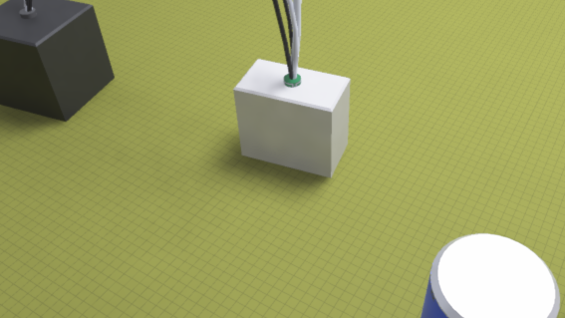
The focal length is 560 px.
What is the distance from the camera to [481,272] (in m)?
0.32

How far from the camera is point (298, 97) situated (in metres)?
0.49

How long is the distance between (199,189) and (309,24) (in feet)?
1.04

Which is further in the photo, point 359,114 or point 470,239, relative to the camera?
point 359,114

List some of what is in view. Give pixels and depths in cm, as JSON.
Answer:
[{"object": "can", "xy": [483, 315], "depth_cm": 30.3}]

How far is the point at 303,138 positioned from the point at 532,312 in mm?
264

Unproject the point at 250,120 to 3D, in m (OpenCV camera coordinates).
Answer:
(-0.029, -0.036, 0.526)

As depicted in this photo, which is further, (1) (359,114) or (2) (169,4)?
(2) (169,4)

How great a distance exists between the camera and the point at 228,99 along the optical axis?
2.080ft

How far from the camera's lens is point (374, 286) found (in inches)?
17.64

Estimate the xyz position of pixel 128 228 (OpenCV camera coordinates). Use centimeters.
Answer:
(-13.3, 6.0, 50.6)

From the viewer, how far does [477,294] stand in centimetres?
31.2

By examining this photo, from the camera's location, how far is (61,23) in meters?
0.58

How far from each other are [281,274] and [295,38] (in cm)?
19.8

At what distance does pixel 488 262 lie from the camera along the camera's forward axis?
32.7cm

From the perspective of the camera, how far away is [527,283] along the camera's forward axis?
0.32 meters

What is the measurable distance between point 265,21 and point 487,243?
0.50 meters
